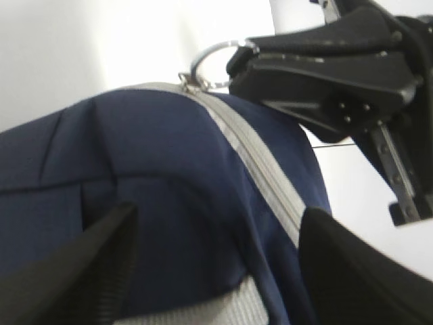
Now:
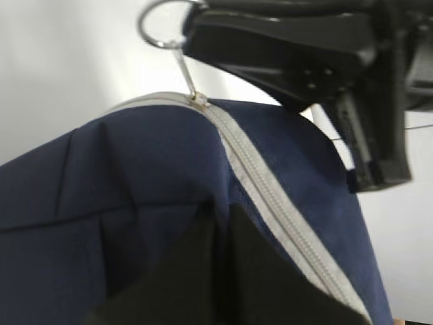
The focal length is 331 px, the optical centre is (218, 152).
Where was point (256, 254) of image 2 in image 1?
on the gripper
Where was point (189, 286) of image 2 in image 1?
on the gripper
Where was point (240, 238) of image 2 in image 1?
on the gripper
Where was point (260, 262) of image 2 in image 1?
on the gripper
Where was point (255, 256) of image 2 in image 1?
on the gripper
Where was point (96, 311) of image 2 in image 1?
on the gripper
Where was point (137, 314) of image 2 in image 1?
on the gripper
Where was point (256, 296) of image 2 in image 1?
on the gripper
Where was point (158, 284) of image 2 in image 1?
on the gripper
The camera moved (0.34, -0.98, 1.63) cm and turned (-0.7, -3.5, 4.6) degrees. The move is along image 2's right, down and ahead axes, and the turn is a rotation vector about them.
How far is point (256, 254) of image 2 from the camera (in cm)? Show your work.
Same point in image 1: it moves with the camera, so can't triangulate
Estimated depth ≈ 8.8 cm
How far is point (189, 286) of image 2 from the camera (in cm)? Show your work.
Same point in image 1: it moves with the camera, so can't triangulate
Estimated depth ≈ 7.1 cm
